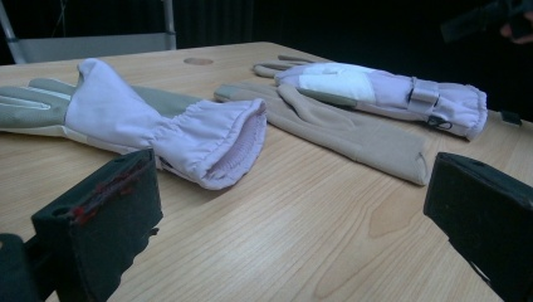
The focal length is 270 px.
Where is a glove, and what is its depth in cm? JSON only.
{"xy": [361, 137], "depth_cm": 26.9}
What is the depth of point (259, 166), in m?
0.23
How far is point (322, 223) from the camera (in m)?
0.18
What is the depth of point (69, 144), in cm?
22.6
